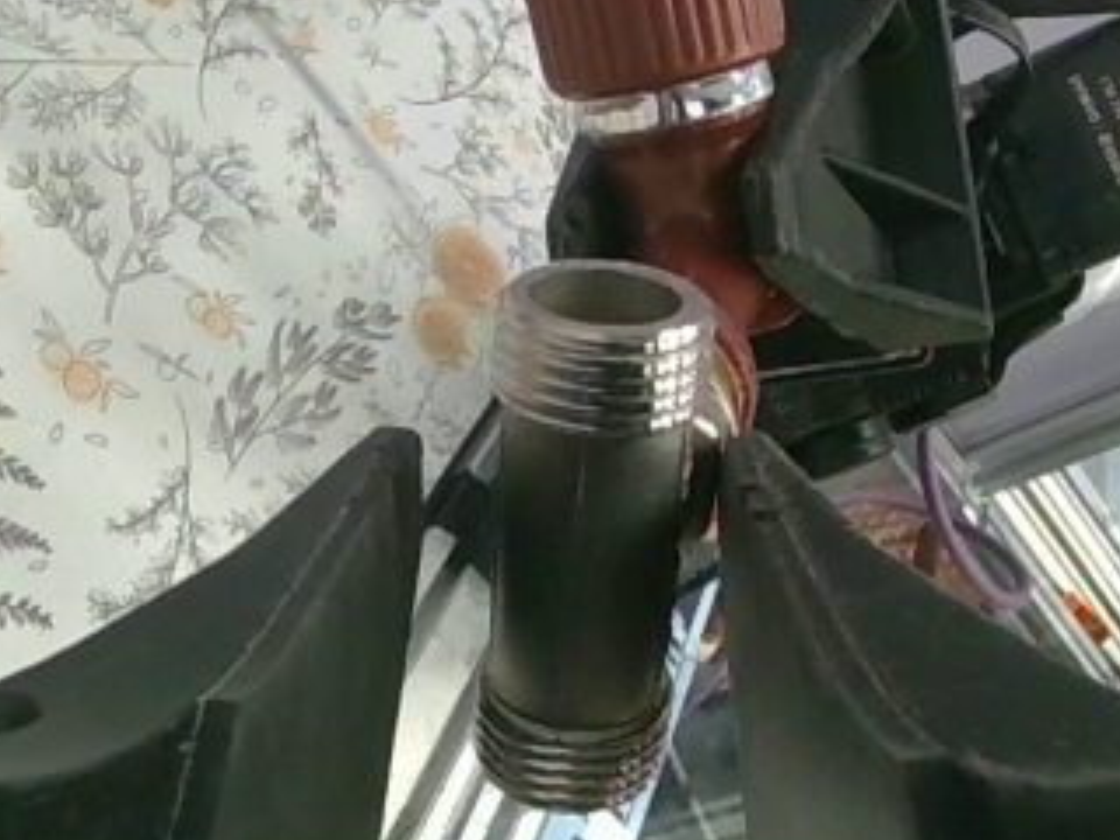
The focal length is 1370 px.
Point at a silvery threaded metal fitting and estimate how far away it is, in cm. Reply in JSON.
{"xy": [600, 341], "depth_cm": 13.0}
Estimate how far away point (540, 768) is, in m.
0.141
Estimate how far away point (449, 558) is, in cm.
47.3
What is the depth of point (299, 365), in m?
0.457
